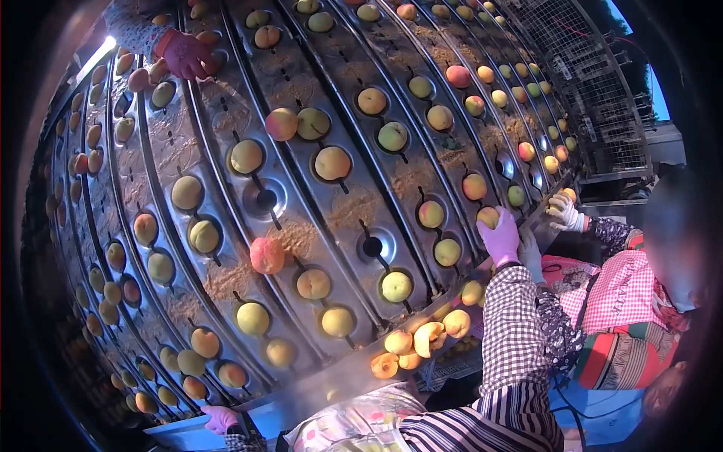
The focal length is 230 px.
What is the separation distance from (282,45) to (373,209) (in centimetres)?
43.4

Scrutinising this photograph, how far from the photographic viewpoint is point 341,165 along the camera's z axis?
42.1 centimetres

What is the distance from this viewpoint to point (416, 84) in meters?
0.466

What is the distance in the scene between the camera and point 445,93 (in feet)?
1.629

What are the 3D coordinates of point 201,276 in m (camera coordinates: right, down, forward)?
(-0.317, 0.102, 0.352)

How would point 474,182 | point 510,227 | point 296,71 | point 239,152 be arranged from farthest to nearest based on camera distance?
point 474,182 > point 510,227 > point 296,71 > point 239,152

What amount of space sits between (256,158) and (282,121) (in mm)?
94

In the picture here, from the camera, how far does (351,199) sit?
0.438 metres

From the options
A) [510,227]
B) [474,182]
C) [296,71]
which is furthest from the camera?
[474,182]

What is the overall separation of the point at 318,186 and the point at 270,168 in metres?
0.099

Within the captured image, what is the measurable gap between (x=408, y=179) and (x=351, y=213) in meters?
0.138

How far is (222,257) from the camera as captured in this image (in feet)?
1.205

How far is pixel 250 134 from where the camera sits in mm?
385

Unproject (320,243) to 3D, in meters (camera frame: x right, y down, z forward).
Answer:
(-0.085, 0.038, 0.421)

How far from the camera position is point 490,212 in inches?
19.56

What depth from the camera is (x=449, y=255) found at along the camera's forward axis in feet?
1.538

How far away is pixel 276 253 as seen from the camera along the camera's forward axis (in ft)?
1.156

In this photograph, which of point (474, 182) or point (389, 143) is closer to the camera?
point (389, 143)

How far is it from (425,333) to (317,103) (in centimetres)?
51.2

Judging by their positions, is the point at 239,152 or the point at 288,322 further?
the point at 288,322

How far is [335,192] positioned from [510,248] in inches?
15.13

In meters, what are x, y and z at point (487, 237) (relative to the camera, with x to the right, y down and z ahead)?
(0.260, 0.031, 0.451)

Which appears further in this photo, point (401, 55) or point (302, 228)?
point (401, 55)
